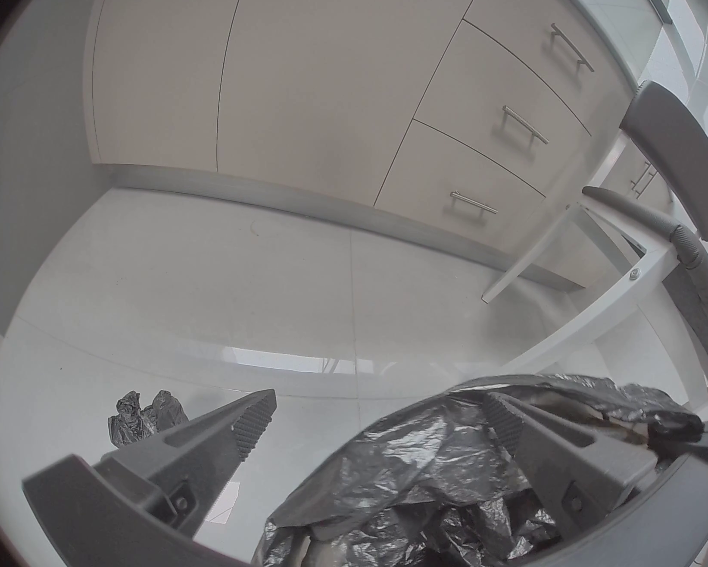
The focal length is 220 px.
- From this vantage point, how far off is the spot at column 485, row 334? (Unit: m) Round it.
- Roughly 0.53m
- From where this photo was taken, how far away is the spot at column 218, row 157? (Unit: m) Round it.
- Roughly 0.41m
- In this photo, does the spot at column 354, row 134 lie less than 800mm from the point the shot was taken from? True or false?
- True
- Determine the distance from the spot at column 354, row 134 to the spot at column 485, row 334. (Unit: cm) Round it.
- Roughly 58cm
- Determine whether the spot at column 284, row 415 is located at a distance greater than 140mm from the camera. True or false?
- True
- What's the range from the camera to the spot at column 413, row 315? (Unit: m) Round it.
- Roughly 0.50m
